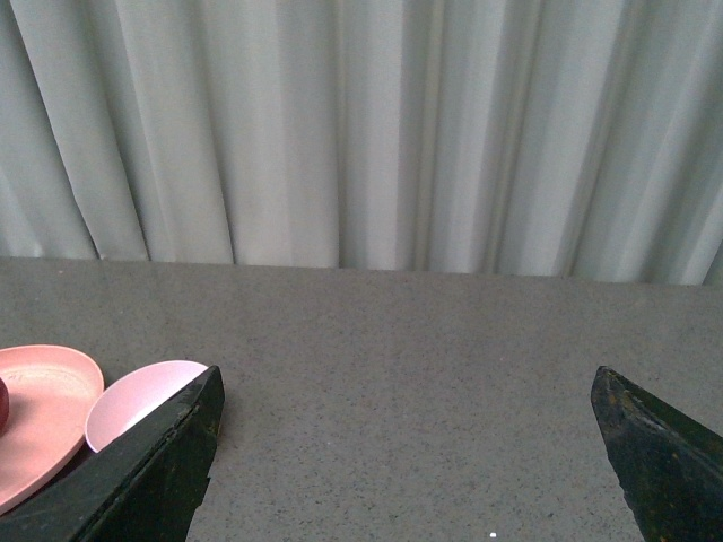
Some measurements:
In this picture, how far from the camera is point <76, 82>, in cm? 59.5 cm
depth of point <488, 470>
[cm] 41.3 cm
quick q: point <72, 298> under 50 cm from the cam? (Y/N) N
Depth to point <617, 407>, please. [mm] 91 mm
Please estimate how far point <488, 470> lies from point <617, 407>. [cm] 36.2 cm
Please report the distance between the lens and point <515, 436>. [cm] 44.6 cm
